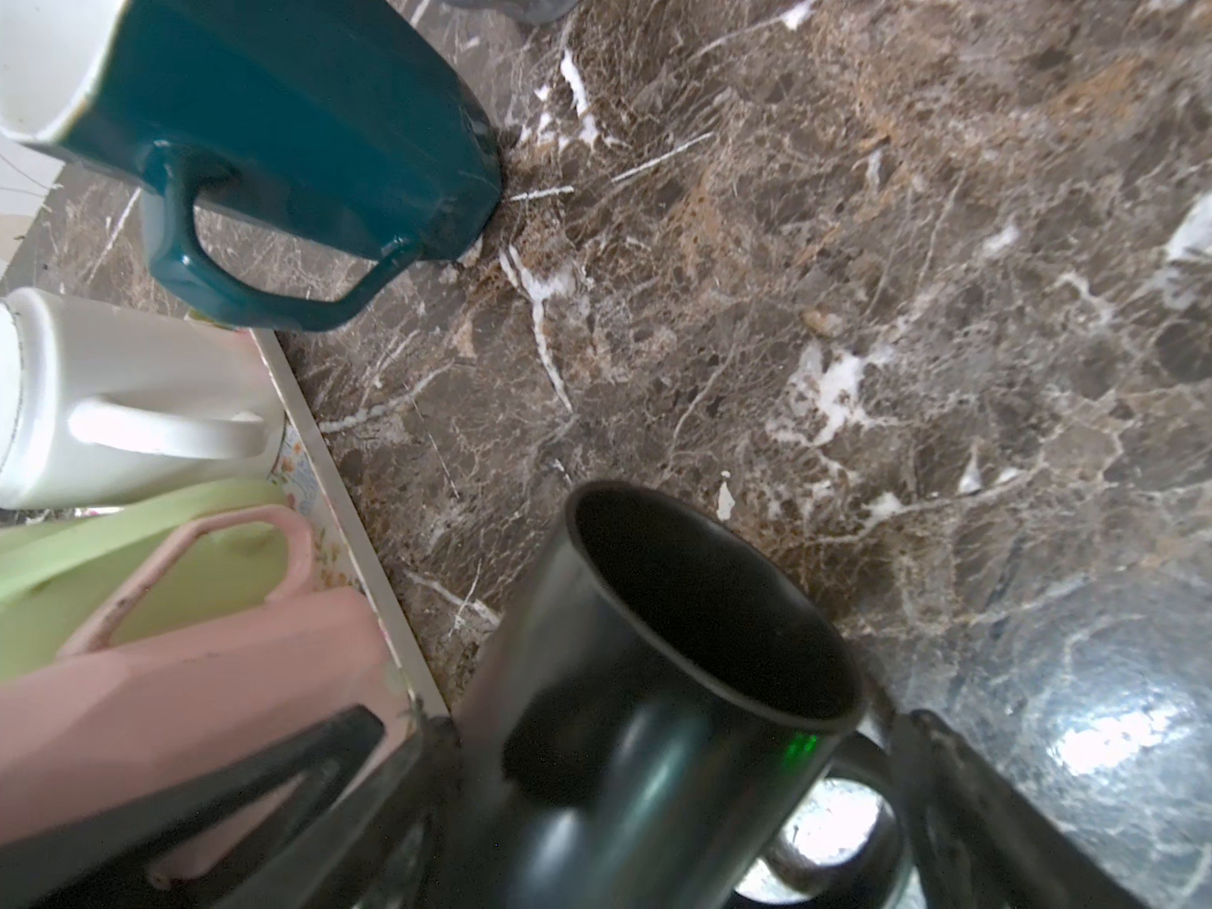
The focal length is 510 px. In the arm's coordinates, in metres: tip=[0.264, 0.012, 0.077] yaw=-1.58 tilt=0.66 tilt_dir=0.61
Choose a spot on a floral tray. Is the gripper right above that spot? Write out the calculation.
Floral tray: pixel (332, 505)
Spot straight below the gripper: (683, 741)
Offset right in the image ≈ -0.191 m
Offset up in the image ≈ 0.035 m
Image right, in the arm's axes = (cos(yaw), sin(yaw)) = (cos(-1.58), sin(-1.58)) = (-0.009, -1.000)
Image up, in the arm's axes = (-sin(yaw), cos(yaw)) = (1.000, -0.009)
Move = offset right × image right + offset up × image up = -0.191 × (-0.009, -1.000) + 0.035 × (1.000, -0.009) = (0.037, 0.191) m
Goal = tip + move = (0.264, 0.012) + (0.037, 0.191) = (0.301, 0.203) m
Length of the move = √(0.037² + 0.191²) = 0.195 m
Lined up (within 0.02 m)? 0.195 ≥ 0.02, so no
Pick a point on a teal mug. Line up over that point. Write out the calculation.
Teal mug: pixel (286, 119)
Spot straight below the gripper: (683, 741)
Offset right in the image ≈ -0.104 m
Offset up in the image ≈ 0.131 m
Image right, in the arm's axes = (cos(yaw), sin(yaw)) = (cos(-1.58), sin(-1.58)) = (-0.009, -1.000)
Image up, in the arm's axes = (-sin(yaw), cos(yaw)) = (1.000, -0.009)
Move = offset right × image right + offset up × image up = -0.104 × (-0.009, -1.000) + 0.131 × (1.000, -0.009) = (0.132, 0.103) m
Goal = tip + move = (0.264, 0.012) + (0.132, 0.103) = (0.396, 0.115) m
Length of the move = √(0.132² + 0.103²) = 0.167 m
Lined up before the move (within 0.02 m)? 0.167 ≥ 0.02, so no
